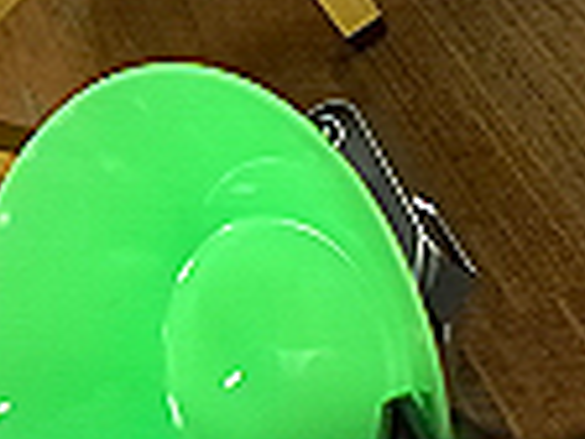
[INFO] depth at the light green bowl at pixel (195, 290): 20.8 cm
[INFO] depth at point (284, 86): 102.5 cm
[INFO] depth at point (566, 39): 75.4 cm
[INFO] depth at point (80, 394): 19.9 cm
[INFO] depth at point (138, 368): 20.7 cm
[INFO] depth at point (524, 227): 77.8 cm
